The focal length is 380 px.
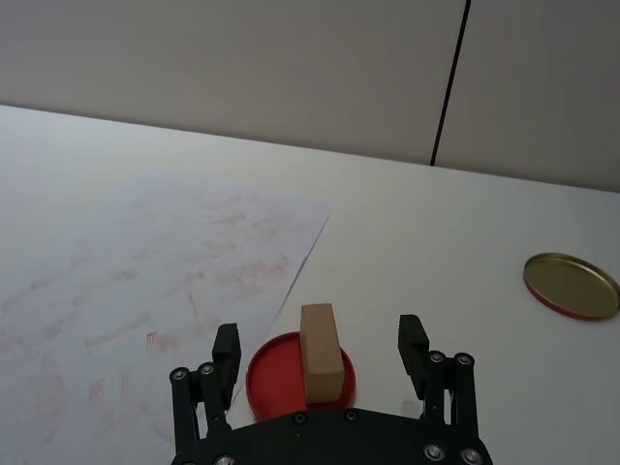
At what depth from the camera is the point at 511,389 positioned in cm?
23.2

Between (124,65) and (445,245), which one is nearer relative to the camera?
(445,245)

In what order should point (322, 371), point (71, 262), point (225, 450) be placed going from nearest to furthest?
point (225, 450)
point (322, 371)
point (71, 262)

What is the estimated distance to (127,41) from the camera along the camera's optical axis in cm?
44.3

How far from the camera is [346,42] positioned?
383 millimetres

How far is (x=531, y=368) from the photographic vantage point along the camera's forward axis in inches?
9.58

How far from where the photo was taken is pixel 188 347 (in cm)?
24.9

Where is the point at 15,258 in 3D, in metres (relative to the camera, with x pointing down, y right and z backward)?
(0.021, -0.243, -0.312)

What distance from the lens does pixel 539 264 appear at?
12.22 inches

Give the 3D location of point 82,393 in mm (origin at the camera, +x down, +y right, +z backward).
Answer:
(95, -133, -224)

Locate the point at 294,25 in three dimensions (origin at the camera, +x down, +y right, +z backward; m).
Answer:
(-0.211, -0.015, -0.386)

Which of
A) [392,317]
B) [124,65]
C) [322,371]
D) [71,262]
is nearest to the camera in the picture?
[322,371]

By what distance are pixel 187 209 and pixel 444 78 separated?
0.936ft

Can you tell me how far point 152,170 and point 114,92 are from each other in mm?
158

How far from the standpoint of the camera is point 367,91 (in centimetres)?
40.9

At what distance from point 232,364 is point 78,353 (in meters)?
0.15

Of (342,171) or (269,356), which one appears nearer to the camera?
(269,356)

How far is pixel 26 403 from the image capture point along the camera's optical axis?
21.9 cm

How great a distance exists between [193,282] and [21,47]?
437 millimetres

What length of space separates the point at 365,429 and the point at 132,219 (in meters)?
0.31

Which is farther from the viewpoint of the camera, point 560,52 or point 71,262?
point 560,52

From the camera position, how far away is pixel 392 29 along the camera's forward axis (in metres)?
0.36

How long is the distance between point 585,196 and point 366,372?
319 millimetres
